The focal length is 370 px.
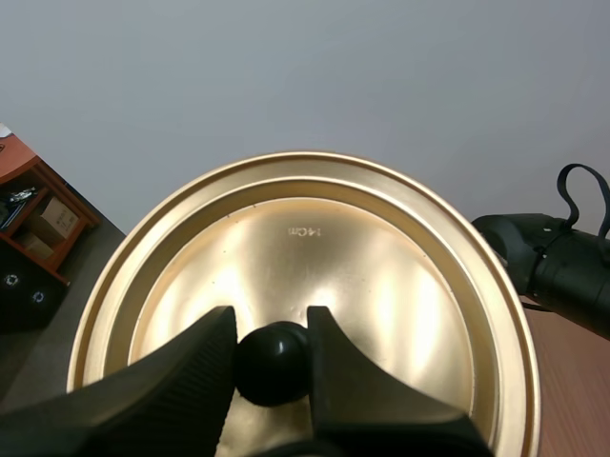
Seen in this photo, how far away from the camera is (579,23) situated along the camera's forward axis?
327mm

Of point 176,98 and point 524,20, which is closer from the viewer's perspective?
point 524,20

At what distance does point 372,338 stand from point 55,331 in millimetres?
2455

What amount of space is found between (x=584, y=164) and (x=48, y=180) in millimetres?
2949

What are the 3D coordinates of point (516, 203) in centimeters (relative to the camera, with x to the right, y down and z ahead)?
(27.1, -3.2, 48.9)

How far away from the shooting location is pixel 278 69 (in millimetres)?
376

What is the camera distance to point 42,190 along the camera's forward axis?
248.0 cm

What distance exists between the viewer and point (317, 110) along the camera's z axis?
407mm

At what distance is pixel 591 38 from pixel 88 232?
2984 mm

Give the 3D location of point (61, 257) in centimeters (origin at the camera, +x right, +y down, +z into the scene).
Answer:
(-164.8, 19.7, 241.8)

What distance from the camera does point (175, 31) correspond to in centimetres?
35.6

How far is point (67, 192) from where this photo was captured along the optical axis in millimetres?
2594

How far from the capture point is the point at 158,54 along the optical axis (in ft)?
1.227

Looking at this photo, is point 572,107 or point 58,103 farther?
point 58,103

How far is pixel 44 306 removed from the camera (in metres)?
2.161

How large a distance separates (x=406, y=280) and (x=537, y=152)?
0.380 m

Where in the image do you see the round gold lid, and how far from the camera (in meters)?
[391, 277], 0.142 meters
